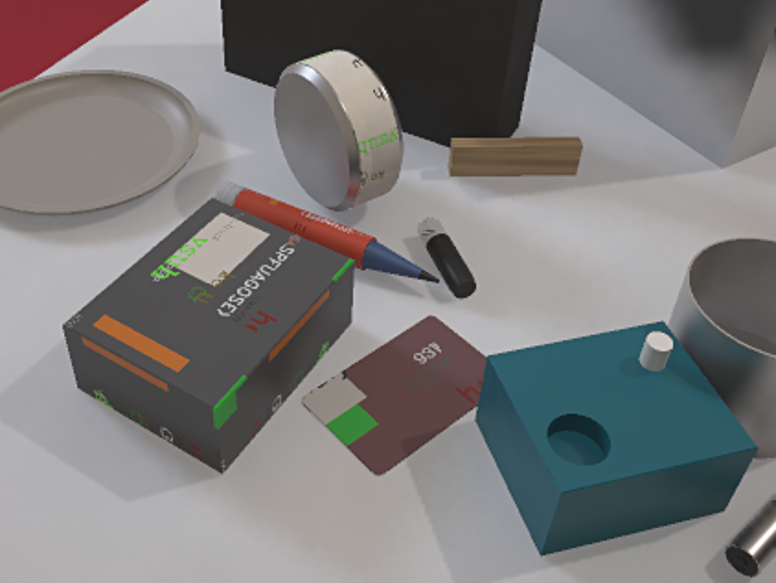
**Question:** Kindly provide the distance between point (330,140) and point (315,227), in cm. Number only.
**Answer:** 4.6

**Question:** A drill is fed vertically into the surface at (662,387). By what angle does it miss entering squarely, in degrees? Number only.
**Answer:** 0

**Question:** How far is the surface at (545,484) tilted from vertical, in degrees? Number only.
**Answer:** 1

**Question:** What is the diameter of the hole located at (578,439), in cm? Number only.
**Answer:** 2.4

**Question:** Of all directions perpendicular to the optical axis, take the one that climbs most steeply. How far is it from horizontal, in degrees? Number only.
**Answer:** 45

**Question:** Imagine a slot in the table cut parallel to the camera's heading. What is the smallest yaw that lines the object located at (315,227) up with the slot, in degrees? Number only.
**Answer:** 66

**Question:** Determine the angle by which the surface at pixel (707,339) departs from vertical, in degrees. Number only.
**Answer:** 1

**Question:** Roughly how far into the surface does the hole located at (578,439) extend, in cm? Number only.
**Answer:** 1.1

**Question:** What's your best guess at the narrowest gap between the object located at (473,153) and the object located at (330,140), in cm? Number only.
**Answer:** 4.8

